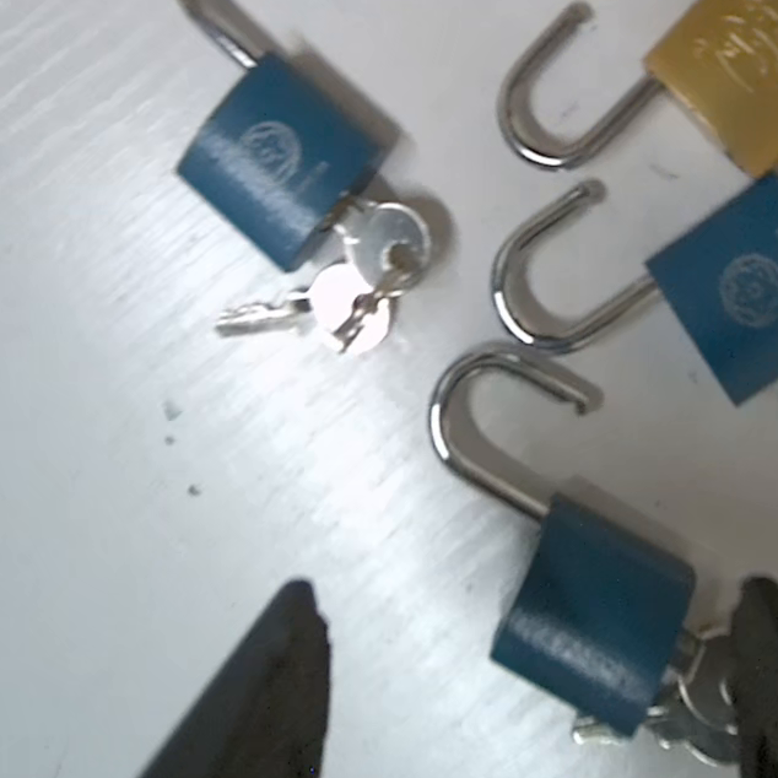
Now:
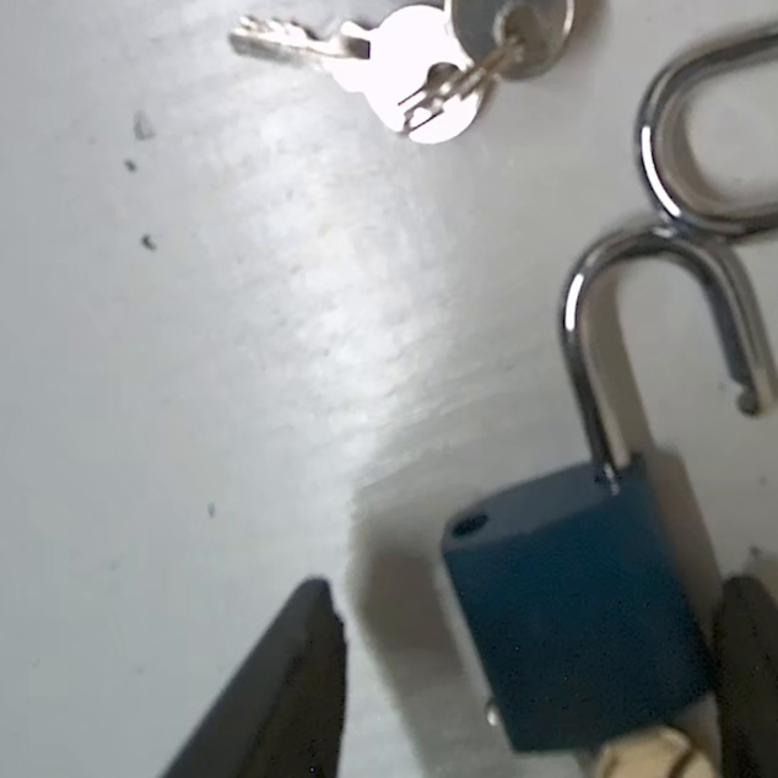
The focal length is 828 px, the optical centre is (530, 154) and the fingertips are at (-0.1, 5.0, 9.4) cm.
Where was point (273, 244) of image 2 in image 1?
[280, 460]
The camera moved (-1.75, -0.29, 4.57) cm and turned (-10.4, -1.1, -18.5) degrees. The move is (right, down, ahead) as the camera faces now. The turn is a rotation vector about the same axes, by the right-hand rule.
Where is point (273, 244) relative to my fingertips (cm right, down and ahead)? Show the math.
Same point in image 1: (280, 460)
Lens distortion: small, but non-square pixels can throw off triangulation
Depth by eye ≈ 9.9 cm
Right of the camera = (x − centre x) × depth ÷ focal length = (273 − 530) × 9.9 ÷ 828 = -3.1 cm
Down from the camera = (y − centre y) × depth ÷ focal length = (244 − 154) × 9.9 ÷ 828 = 1.1 cm
Offset = (right, down, depth) − fingertips = (-3.1, 1.1, 9.9) − (-0.1, 5.0, 9.4) = (-3.0, -3.9, 0.5) cm
Between the fingers? no
